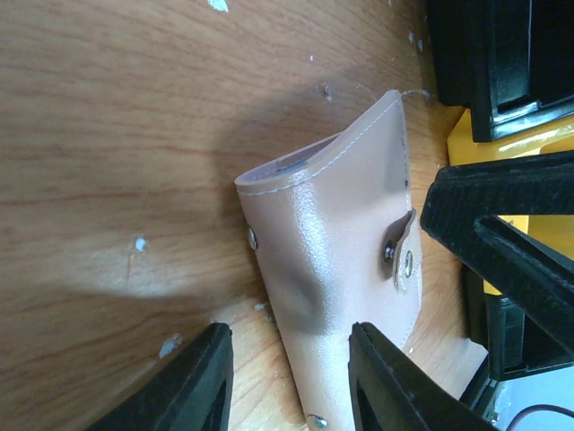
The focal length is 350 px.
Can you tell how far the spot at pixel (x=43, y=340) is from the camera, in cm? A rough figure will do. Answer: About 7 cm.
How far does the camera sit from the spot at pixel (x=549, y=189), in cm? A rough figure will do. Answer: About 8 cm.
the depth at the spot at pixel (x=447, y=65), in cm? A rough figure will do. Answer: About 18 cm.
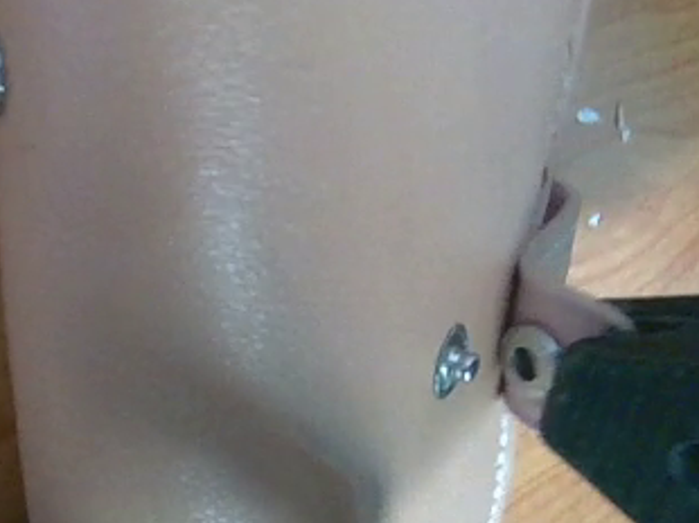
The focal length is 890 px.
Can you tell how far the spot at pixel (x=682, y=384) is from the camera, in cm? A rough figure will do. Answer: About 10 cm.
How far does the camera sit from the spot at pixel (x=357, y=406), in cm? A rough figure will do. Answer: About 9 cm.
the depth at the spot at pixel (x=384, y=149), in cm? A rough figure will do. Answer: About 8 cm.
